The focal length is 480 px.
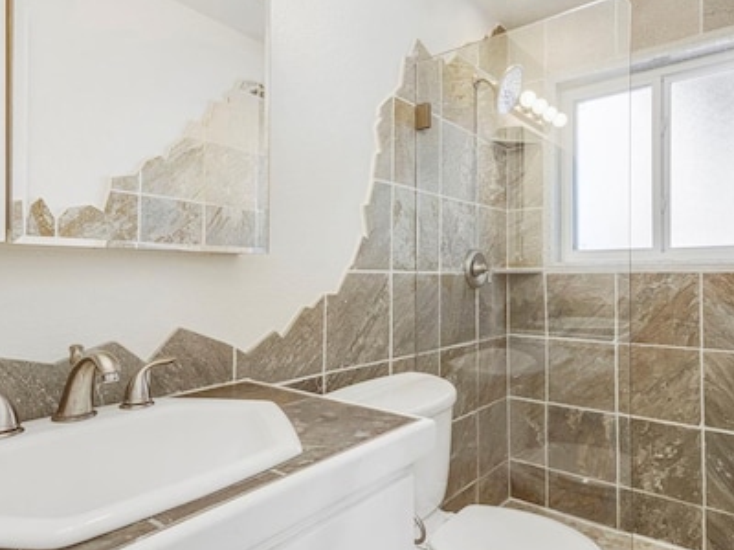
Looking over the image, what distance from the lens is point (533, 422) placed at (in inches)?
66.5

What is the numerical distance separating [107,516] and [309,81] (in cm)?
117

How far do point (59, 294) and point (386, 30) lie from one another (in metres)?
1.28

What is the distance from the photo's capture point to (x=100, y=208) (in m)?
0.92

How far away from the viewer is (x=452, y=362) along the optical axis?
1742 mm

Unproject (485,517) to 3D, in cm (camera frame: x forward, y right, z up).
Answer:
(136, 34, -70)

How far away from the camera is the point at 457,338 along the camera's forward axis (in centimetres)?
176

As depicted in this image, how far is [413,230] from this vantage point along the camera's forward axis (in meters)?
1.70

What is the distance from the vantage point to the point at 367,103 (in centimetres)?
155

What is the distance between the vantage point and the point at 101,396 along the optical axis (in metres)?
0.95

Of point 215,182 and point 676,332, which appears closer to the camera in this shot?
point 215,182

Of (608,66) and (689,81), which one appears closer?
(608,66)

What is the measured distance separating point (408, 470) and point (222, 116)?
85 cm

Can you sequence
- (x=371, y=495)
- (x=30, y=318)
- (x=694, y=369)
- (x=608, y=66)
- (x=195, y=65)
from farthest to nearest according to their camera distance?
1. (x=694, y=369)
2. (x=608, y=66)
3. (x=195, y=65)
4. (x=30, y=318)
5. (x=371, y=495)

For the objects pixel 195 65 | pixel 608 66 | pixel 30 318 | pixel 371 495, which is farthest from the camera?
pixel 608 66

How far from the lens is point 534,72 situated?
5.37 ft

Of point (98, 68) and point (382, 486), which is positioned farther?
point (98, 68)

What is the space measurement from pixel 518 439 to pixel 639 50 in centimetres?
170

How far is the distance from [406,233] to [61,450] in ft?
3.82

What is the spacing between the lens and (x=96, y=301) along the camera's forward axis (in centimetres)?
94

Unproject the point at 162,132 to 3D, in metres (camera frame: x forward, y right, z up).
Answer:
(1.02, -0.42, 0.29)

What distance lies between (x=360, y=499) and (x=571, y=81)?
1.46 metres

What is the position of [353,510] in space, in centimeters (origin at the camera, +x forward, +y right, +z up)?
(69, -2, -34)
